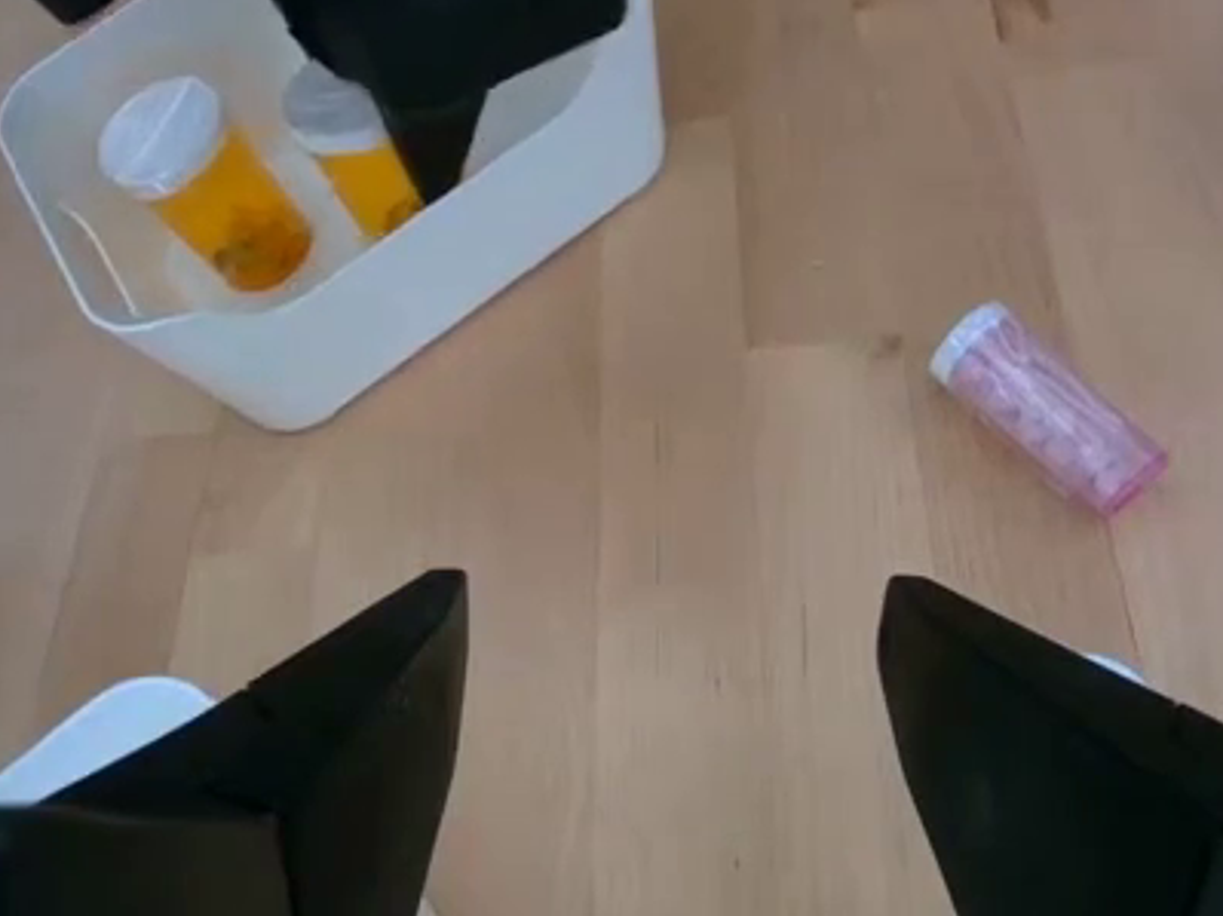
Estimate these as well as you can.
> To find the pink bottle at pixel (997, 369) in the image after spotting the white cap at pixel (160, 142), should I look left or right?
right
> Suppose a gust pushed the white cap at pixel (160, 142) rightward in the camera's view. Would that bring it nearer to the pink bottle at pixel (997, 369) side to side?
yes
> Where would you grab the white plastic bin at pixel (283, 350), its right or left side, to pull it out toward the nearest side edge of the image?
left
